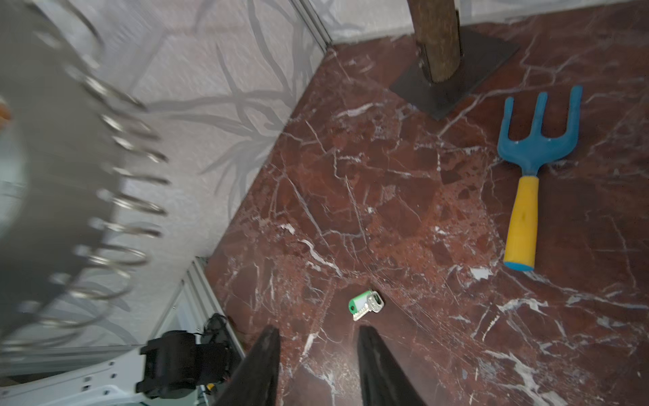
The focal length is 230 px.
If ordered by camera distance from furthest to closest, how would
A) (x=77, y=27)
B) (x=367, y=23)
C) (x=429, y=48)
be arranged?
(x=367, y=23) → (x=77, y=27) → (x=429, y=48)

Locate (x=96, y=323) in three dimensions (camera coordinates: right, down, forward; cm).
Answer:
(-56.9, 28.5, 58.7)

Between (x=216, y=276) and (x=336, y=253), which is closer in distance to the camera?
(x=336, y=253)

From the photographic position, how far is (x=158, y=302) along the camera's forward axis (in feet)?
2.196

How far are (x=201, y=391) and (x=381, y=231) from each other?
41.9 centimetres

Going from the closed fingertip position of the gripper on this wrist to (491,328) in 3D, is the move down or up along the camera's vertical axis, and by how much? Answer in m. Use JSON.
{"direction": "down", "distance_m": 0.079}

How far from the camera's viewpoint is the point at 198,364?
397 mm

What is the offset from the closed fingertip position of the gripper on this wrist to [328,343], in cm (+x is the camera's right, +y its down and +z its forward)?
(1.8, 15.2, 26.2)

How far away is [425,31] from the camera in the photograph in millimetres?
331

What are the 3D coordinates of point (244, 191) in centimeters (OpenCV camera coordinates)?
(-22.9, -3.8, 71.8)

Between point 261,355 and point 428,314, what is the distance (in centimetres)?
28.6

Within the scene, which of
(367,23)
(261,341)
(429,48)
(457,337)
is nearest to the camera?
(261,341)

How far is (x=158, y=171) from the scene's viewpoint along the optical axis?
0.558 m

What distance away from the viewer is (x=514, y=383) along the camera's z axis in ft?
0.759

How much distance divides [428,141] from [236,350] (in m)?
0.514

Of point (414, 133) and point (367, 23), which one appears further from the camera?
point (367, 23)

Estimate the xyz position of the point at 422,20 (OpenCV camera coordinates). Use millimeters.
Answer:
(148, -241, 321)

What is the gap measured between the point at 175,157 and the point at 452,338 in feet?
2.129

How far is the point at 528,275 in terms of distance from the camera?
0.253 meters

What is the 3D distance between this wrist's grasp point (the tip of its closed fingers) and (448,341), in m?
0.259

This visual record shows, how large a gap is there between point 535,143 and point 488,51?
180mm

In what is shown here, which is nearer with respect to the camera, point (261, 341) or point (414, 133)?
point (261, 341)

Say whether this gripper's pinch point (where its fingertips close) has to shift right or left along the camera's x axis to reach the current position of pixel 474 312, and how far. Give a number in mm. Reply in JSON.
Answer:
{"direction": "right", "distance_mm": 185}

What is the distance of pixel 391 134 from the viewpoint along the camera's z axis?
425 millimetres

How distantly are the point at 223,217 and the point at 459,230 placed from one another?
0.625m

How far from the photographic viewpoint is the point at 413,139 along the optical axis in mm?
394

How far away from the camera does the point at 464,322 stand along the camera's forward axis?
0.887ft
